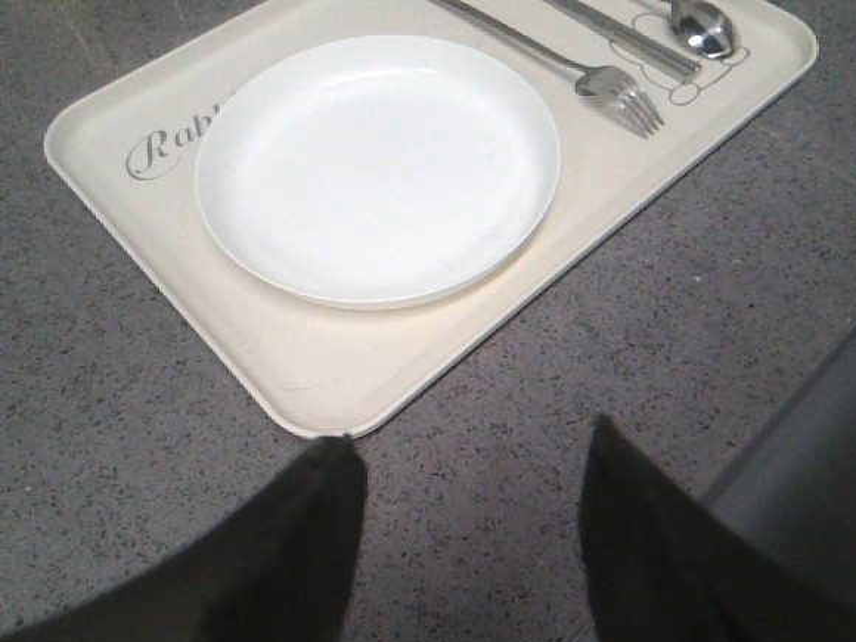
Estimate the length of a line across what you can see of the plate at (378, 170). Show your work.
True size ~ 18.2 cm
Edges: (197, 171), (558, 171)
Size in pixels = 558 - 197 = 361 px
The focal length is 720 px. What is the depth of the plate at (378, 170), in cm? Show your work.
Distance = focal length * true size / size in pixels = 720 * 18.2 / 361 = 36.3 cm
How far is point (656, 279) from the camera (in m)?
0.350
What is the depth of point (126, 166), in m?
0.395
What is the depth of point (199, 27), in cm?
46.2
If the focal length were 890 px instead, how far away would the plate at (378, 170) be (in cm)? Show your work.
Distance = focal length * true size / size in pixels = 890 * 18.2 / 361 = 44.9 cm
